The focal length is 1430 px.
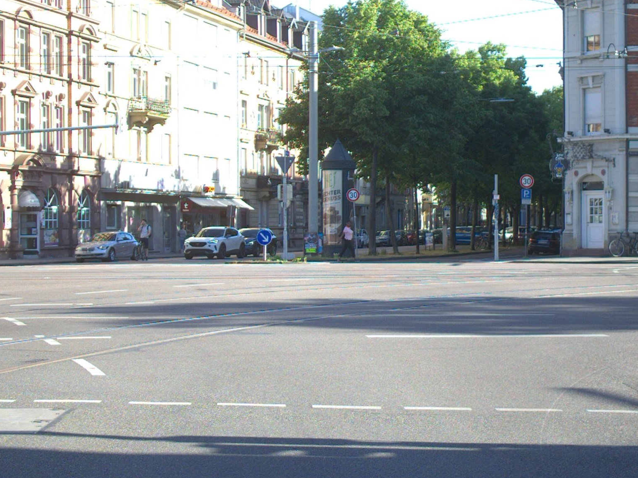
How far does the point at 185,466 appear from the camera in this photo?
841 centimetres

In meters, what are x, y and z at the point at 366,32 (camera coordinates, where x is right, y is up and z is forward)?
(2.27, 9.76, 67.92)

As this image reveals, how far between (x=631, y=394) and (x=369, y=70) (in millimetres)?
55635

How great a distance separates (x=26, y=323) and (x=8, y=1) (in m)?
50.5

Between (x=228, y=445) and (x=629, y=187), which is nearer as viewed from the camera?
(x=228, y=445)

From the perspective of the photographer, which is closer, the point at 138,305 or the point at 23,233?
the point at 138,305

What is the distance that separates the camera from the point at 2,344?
15753 millimetres

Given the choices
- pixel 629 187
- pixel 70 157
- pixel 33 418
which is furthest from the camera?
pixel 70 157

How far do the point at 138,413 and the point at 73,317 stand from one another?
29.9 ft

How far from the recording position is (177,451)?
8858 millimetres

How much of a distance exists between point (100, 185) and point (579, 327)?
5861 cm

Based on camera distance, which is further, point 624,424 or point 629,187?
point 629,187

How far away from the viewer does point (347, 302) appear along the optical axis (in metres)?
23.0

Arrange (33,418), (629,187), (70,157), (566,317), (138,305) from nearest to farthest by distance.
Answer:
(33,418) → (566,317) → (138,305) → (629,187) → (70,157)

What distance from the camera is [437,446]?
361 inches

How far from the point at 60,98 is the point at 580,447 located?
63.9 metres

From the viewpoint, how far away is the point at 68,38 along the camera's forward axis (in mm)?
72300

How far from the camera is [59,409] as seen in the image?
10519 mm

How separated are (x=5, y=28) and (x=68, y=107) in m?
7.36

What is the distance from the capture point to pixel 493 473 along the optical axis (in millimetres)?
8425

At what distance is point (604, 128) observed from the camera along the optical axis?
5942 centimetres

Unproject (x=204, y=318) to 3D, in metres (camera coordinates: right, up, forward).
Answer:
(-1.58, -1.09, 19.70)

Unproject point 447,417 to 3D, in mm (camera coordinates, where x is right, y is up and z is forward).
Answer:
(950, -1308, 10567)
